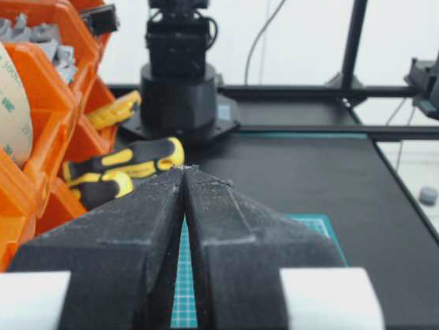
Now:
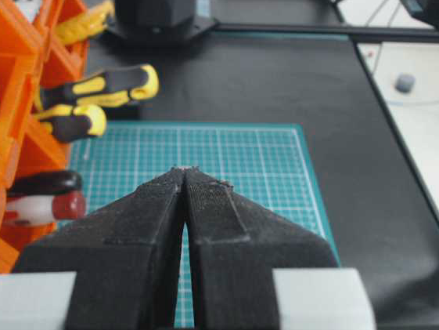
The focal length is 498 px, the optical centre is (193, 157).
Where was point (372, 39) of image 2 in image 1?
[391, 137]
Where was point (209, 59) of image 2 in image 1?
[231, 157]
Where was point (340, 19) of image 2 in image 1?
[357, 122]
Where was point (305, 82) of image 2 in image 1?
[328, 176]
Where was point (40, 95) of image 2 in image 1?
[69, 168]
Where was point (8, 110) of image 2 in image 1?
[41, 151]
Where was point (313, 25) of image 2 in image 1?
[332, 125]
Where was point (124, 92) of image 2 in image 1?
[151, 163]
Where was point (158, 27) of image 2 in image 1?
[181, 128]
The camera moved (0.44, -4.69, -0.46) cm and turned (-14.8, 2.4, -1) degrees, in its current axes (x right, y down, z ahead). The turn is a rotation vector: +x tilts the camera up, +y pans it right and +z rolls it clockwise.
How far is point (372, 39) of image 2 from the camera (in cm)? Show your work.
Match in image 1: (391, 137)
Lens distortion: small
Corrected for the turn = (391, 137) rotated by (14.8, -2.4, 1) degrees = (377, 9)
Parallax in y = 9 - 39 = -30 px
Pixels from centre = 9 - 157 = -148 px
Depth = (focal length · move down - pixels from centre · move ahead) / parallax = (498 · (-4.69) - (-148) · (-0.46)) / (-30) = (-2335.62 - 68.08) / (-30) = -2403.7 / (-30) = 80.1 cm
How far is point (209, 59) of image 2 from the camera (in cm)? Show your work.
Match in image 1: (231, 157)
Lens distortion: small
Corrected for the turn = (231, 157) rotated by (14.8, -2.4, 1) degrees = (212, 26)
Parallax in y = 26 - 59 = -33 px
Pixels from centre = 26 - 157 = -131 px
Depth = (focal length · move down - pixels from centre · move ahead) / parallax = (498 · (-4.69) - (-131) · (-0.46)) / (-33) = (-2335.62 - 60.26) / (-33) = -2395.88 / (-33) = 72.6 cm
